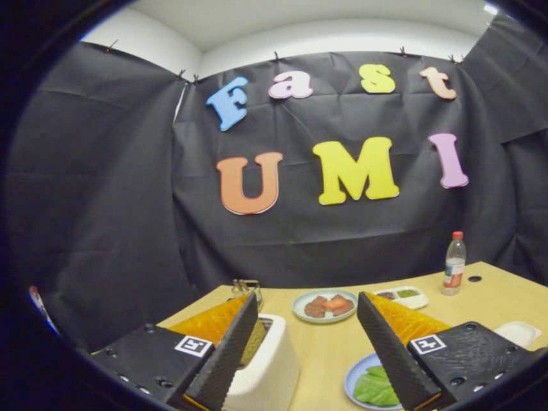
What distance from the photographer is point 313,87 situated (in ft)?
3.007

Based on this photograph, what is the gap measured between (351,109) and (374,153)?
289 mm

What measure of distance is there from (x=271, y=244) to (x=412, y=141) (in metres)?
0.868

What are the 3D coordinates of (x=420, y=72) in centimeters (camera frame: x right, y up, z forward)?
(79.2, 90.8, 71.1)

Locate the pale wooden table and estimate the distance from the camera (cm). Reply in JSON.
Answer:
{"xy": [327, 354], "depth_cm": 31.9}

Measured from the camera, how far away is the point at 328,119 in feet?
2.924

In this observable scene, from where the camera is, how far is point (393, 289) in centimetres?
55.2

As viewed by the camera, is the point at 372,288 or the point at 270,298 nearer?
the point at 372,288

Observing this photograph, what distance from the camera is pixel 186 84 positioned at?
3.403ft

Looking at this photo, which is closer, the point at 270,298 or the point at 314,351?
the point at 314,351

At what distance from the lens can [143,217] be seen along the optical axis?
0.791 meters

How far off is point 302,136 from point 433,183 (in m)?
0.667

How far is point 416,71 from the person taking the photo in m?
0.727

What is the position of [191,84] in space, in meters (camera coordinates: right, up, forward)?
(-0.591, 0.884, 1.049)

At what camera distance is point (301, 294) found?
634 millimetres

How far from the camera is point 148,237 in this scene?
79.4cm

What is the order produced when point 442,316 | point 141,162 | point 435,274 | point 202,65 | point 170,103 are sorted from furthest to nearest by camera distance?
point 202,65 > point 170,103 > point 141,162 > point 435,274 > point 442,316

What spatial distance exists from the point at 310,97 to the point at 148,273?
1235 millimetres
